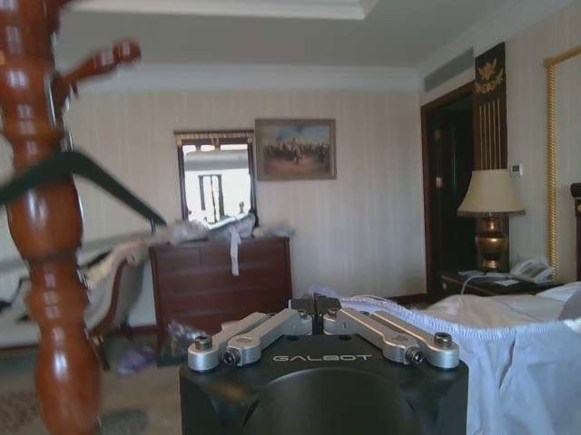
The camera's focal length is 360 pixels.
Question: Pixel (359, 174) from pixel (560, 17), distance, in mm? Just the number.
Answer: 1979

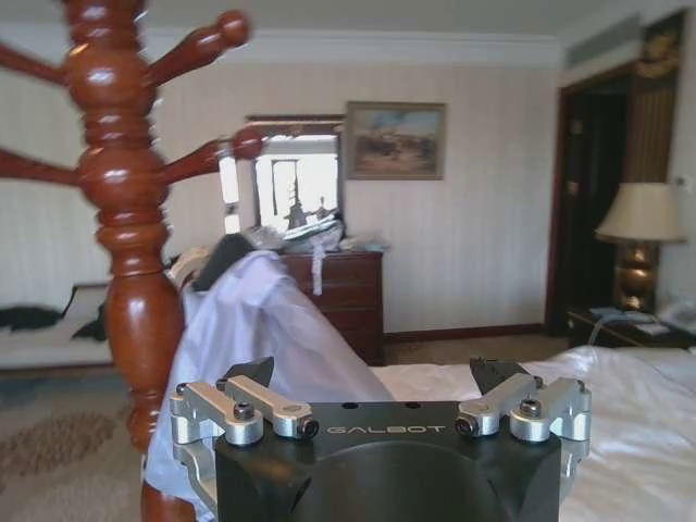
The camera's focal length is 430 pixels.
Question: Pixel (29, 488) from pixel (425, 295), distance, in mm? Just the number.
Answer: 2891

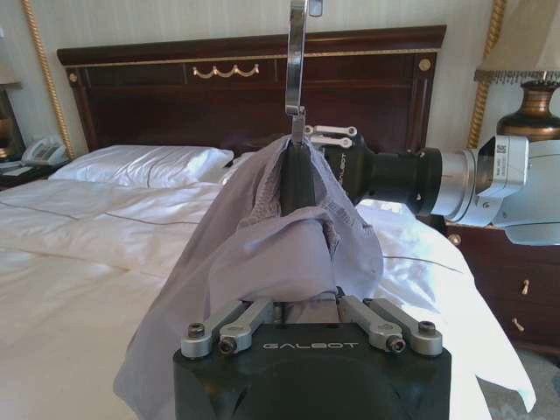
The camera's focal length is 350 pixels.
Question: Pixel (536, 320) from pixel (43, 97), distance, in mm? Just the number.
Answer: 2793

